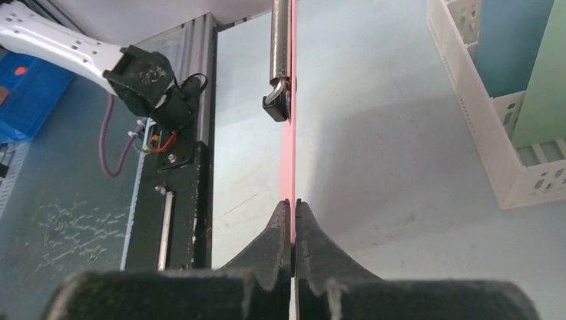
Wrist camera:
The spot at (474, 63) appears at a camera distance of 379 millimeters.
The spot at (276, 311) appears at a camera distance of 46 millimeters.
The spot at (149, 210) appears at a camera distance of 536 millimeters.
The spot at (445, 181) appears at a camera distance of 386 millimeters.
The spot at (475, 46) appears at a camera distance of 362 millimeters.
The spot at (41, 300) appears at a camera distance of 527 millimeters.
